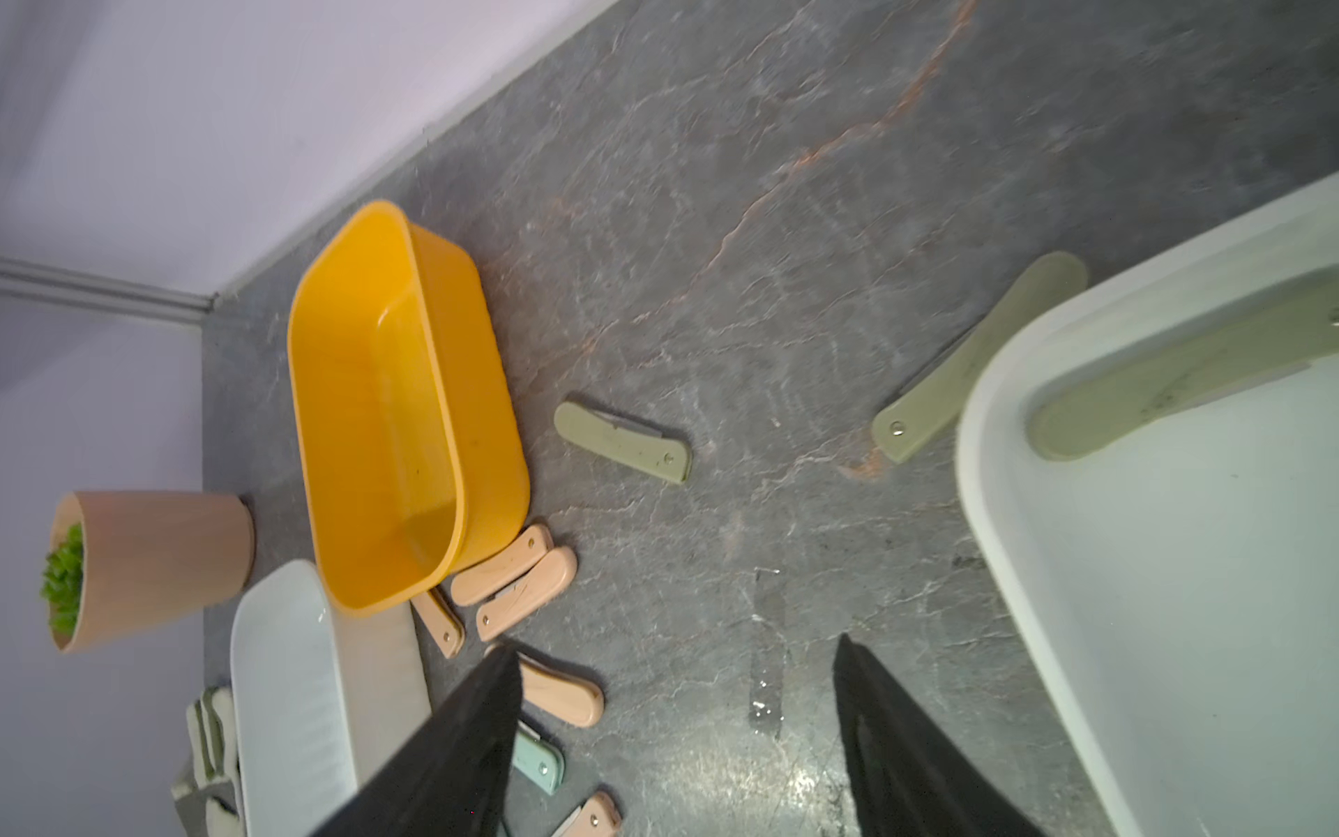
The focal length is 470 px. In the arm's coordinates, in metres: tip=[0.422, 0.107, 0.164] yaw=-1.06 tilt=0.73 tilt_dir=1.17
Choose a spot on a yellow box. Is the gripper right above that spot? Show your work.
Yellow box: pixel (415, 478)
Spot straight below the gripper: (822, 551)
Gap right in the picture ≈ -0.305 m
Gap up in the picture ≈ 0.025 m
Picture right, in the arm's axes = (cos(yaw), sin(yaw)) = (cos(-1.06), sin(-1.06)) = (0.489, -0.872)
Picture up, in the arm's axes = (-sin(yaw), cos(yaw)) = (0.872, 0.489)
Move = gap right × picture right + gap up × picture up = -0.305 × (0.489, -0.872) + 0.025 × (0.872, 0.489) = (-0.127, 0.278) m
Target = tip + move = (0.422, 0.107) + (-0.127, 0.278) = (0.295, 0.385) m
Distance to move = √((-0.127)² + 0.278²) = 0.306 m
Lined up (within 0.02 m)? 0.306 ≥ 0.02, so no
